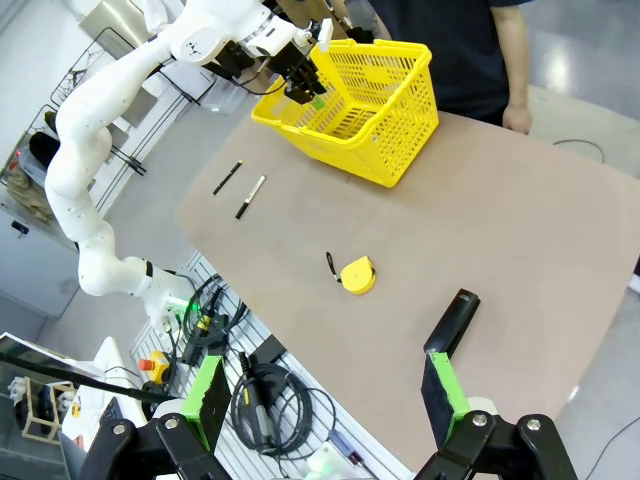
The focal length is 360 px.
(1) depth of the spot at pixel <316, 193>
A rough figure will do. Write numbers in words.
Solution: eight hundred twenty-four millimetres
(2) Is the spot at pixel <326, 416> or is the spot at pixel <90, 323> the farther one from the camera?
Solution: the spot at pixel <90, 323>
(3) The spot at pixel <379, 255> is less than 1000 millimetres from camera, true?
Solution: yes
